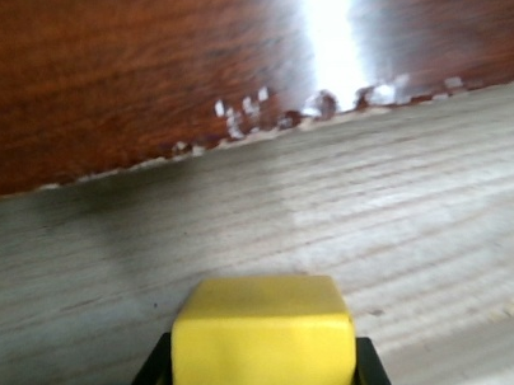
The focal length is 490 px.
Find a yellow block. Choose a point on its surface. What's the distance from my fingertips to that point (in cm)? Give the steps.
Where the fingertips would meet: pixel (271, 362), depth ≈ 16.4 cm
Yellow block: pixel (265, 360), depth ≈ 13.5 cm
Ahead = object depth - fingertip depth = 13.5 - 16.4 = -2.9 cm
Right of the fingertips ≈ 0.0 cm
Down from the fingertips ≈ -1.1 cm
Distance = sqrt(ahead^2 + right^2 + down^2) = sqrt((-2.9)^2 + 0.0^2 + (-1.1)^2) = 3.1 cm
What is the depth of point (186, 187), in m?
0.194
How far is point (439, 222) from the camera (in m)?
0.215
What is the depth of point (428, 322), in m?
0.214
